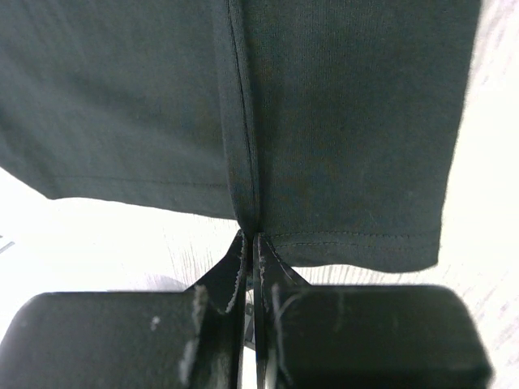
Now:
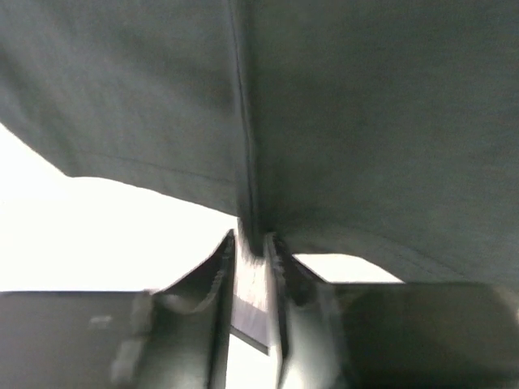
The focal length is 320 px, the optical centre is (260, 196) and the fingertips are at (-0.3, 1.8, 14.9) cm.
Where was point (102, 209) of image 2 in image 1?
[82, 227]
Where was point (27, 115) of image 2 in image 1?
[13, 151]
